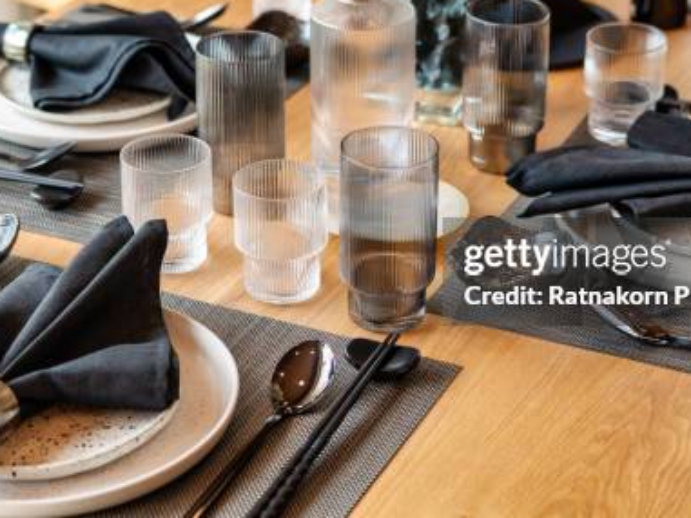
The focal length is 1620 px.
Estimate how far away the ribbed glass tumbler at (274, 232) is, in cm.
130.9
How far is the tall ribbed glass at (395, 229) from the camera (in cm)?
124.8
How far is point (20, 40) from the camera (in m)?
1.649
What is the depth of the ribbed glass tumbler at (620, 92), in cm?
161.8
